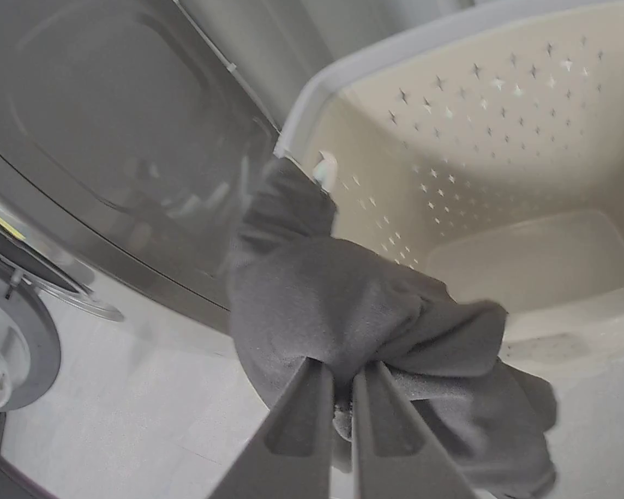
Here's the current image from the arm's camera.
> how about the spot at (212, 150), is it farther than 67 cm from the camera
no
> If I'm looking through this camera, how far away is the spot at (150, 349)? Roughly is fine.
In this image, the depth of the spot at (150, 349) is roughly 81 cm.
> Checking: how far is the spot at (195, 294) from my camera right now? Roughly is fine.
In this image, the depth of the spot at (195, 294) is roughly 33 cm.
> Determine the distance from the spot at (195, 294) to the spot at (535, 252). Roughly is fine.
The direct distance between the spot at (195, 294) and the spot at (535, 252) works out to 49 cm.
